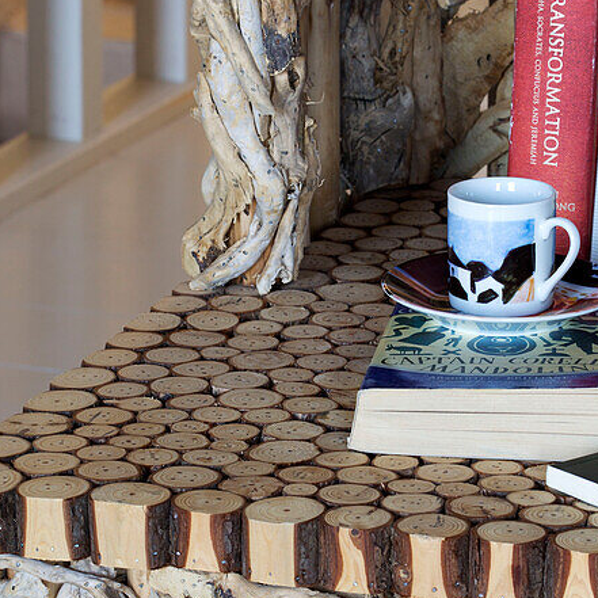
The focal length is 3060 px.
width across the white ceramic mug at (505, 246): 0.06 metres
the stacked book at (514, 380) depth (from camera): 1.39 metres
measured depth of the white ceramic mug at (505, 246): 1.44 metres
